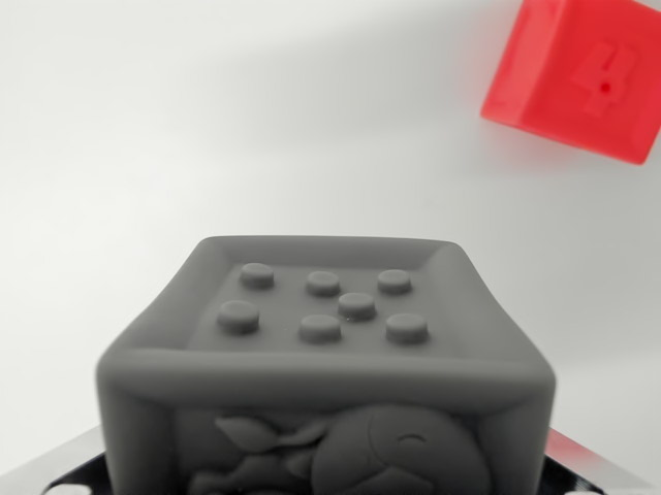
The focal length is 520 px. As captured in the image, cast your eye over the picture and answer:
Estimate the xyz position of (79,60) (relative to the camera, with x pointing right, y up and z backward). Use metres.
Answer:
(-0.121, 0.095, -0.238)

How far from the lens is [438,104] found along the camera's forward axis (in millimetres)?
239

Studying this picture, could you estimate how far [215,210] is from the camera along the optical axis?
25.9cm

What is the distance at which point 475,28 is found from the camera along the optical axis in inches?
8.93

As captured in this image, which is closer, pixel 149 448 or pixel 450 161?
pixel 149 448

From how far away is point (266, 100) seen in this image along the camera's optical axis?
0.24m

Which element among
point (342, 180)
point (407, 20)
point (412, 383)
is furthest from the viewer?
point (342, 180)

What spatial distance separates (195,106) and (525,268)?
183 millimetres

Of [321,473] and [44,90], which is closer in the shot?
[321,473]

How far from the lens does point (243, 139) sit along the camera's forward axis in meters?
0.25

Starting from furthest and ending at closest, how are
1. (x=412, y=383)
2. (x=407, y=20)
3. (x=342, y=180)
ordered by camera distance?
1. (x=342, y=180)
2. (x=407, y=20)
3. (x=412, y=383)

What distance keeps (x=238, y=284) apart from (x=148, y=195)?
0.605ft

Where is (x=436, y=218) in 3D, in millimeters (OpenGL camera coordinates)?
(50, 22, -256)

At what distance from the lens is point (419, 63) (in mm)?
233

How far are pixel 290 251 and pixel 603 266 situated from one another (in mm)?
213

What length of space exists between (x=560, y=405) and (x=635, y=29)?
0.19 meters

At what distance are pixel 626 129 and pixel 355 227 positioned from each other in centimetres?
12.5

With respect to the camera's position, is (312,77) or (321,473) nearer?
(321,473)

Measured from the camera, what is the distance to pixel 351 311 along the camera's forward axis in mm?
83

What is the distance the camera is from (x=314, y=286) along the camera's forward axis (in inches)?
3.56

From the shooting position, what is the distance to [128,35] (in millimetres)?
235

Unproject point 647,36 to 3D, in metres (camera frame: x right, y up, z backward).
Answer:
(0.113, 0.083, -0.183)

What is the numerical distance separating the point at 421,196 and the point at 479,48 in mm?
72
